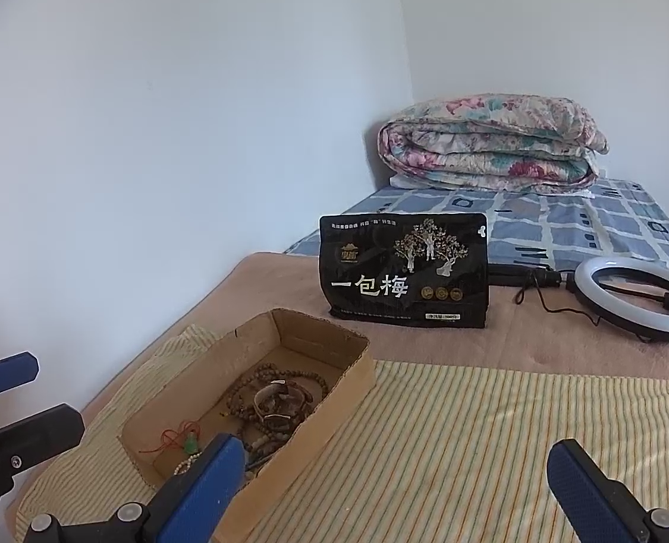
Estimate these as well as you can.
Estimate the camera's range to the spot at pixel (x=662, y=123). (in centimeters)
97.7 centimeters.
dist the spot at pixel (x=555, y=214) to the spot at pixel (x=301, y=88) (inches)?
29.9 inches.
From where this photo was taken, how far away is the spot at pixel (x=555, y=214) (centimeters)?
85.0 centimeters.
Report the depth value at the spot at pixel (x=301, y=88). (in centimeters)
90.0 centimeters.
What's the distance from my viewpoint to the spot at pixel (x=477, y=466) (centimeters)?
27.3 centimeters.
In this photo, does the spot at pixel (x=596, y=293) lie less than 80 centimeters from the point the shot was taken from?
Yes.
